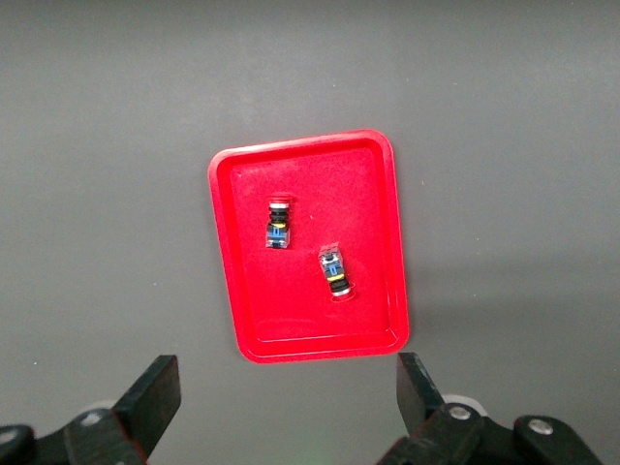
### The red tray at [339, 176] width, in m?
Around 0.268 metres across.

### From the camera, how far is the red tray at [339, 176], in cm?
Its depth is about 55.3 centimetres.

